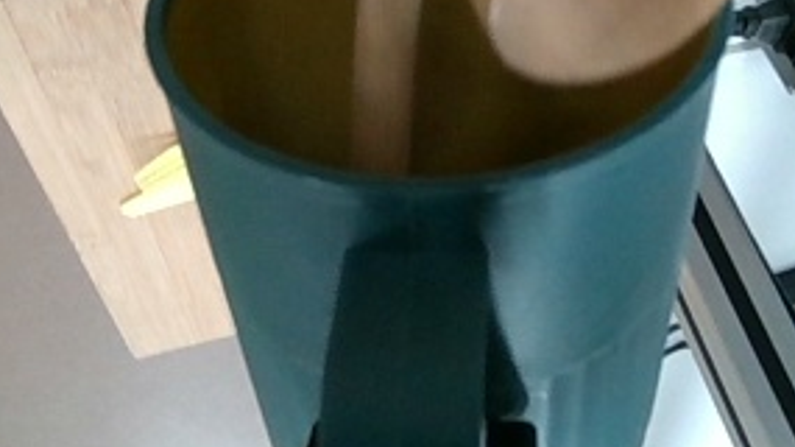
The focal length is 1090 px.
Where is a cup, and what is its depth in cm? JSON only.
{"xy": [495, 283], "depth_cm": 13.0}
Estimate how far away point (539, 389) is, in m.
0.146
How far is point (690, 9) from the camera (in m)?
0.099
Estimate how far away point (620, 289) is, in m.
0.140
